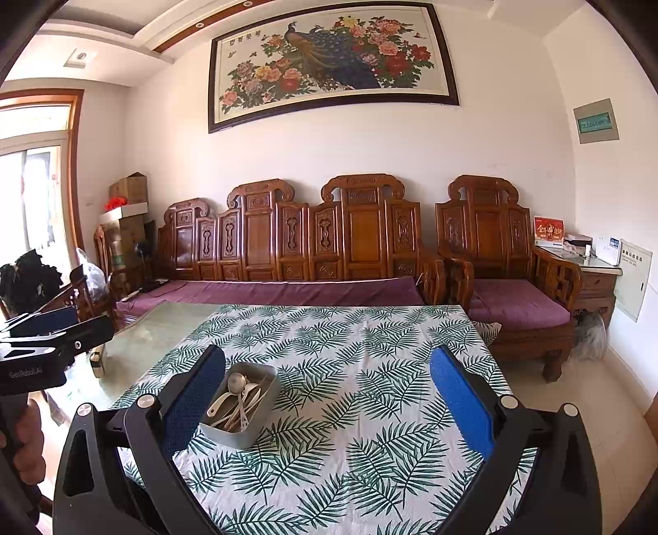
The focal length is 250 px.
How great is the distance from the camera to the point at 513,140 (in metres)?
1.167

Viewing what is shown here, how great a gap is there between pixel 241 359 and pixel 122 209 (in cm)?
182.5

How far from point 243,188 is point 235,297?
0.777 metres

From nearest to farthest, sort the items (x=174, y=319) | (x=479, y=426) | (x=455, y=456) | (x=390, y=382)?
(x=479, y=426) < (x=455, y=456) < (x=390, y=382) < (x=174, y=319)

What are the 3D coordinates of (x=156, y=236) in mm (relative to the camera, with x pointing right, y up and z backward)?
(-1525, 370, -1871)

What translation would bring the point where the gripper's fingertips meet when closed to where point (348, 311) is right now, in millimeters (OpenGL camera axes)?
(71, -83, -759)

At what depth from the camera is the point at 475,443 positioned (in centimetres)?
6.4

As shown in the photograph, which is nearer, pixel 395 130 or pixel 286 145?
pixel 395 130

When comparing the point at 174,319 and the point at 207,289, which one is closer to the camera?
the point at 174,319

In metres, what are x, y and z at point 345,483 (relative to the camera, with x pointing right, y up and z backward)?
(0.028, -0.323, -0.302)

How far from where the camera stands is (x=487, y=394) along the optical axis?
0.239 feet

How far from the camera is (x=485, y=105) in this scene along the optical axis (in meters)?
1.141

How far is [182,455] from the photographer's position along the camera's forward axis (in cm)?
33.1

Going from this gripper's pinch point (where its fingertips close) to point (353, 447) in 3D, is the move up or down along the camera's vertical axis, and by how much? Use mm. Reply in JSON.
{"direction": "down", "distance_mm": 261}

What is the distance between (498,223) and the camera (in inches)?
51.22

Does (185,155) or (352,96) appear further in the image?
(185,155)

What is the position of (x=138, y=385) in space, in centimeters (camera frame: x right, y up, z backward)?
(-51.8, -29.6, -50.5)

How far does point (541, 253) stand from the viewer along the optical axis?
112.2 centimetres

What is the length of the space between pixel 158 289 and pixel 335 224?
54.40 inches

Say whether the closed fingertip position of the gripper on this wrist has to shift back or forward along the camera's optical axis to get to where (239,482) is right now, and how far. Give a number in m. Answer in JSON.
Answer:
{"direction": "forward", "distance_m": 0.167}

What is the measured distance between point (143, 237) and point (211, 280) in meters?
0.837

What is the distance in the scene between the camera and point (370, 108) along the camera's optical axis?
133.1cm

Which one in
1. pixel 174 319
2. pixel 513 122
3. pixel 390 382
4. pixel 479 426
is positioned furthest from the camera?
pixel 513 122

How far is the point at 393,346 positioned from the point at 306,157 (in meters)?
1.325

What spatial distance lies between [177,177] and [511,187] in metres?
2.493

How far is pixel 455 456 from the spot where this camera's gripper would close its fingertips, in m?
0.390

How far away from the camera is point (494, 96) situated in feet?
3.604
